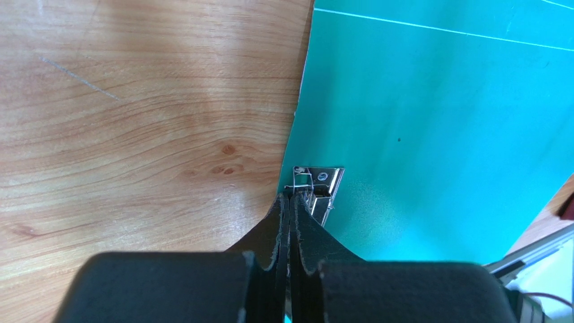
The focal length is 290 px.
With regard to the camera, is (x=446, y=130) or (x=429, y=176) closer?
(x=446, y=130)

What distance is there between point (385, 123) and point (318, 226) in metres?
0.07

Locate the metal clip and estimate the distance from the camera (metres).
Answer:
(322, 185), 0.155 metres

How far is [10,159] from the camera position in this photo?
89 millimetres

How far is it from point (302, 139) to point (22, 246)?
0.12 m

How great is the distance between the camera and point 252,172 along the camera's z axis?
135mm

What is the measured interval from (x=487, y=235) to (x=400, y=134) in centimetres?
20.1

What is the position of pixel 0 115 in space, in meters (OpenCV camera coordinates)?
(-0.082, -0.014, 0.082)

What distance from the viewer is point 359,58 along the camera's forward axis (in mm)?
121

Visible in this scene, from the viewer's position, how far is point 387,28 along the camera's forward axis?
11.8 centimetres

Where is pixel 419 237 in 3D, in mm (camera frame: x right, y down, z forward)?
(104, 59, 234)

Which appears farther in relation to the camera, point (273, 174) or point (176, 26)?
point (273, 174)

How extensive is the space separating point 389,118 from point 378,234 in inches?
3.79

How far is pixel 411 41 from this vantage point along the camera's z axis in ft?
0.41

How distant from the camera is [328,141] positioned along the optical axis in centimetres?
14.1

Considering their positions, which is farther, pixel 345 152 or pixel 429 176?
pixel 429 176

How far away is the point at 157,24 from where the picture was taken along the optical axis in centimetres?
8.5

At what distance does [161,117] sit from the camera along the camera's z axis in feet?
0.33
